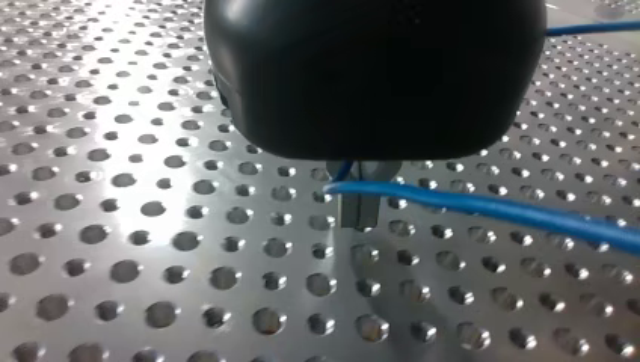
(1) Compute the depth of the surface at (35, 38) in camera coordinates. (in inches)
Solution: Roughly 10.0 in from the viewpoint.
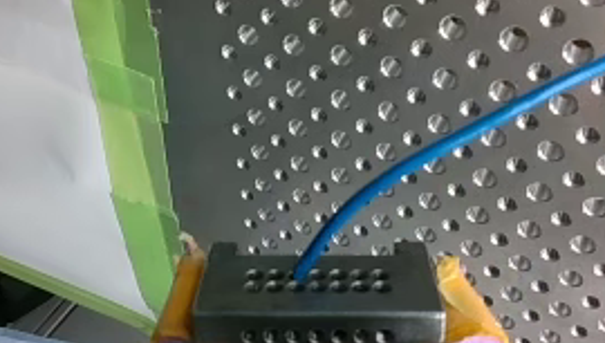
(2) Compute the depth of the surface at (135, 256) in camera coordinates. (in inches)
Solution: Roughly 16.5 in from the viewpoint.
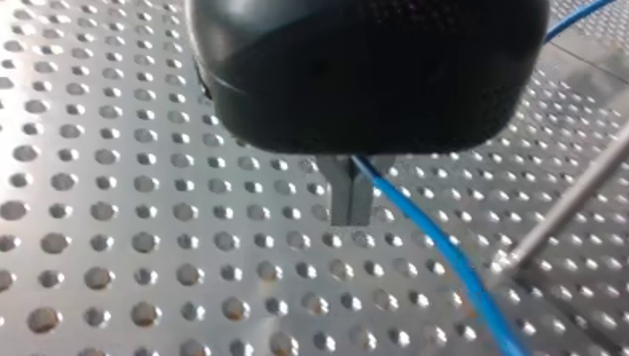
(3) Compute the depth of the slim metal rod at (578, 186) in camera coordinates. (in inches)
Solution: Roughly 7.2 in from the viewpoint.
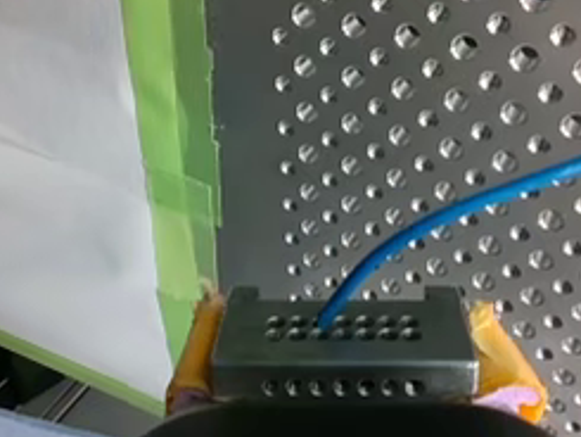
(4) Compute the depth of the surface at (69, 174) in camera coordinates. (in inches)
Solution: Roughly 15.6 in from the viewpoint.
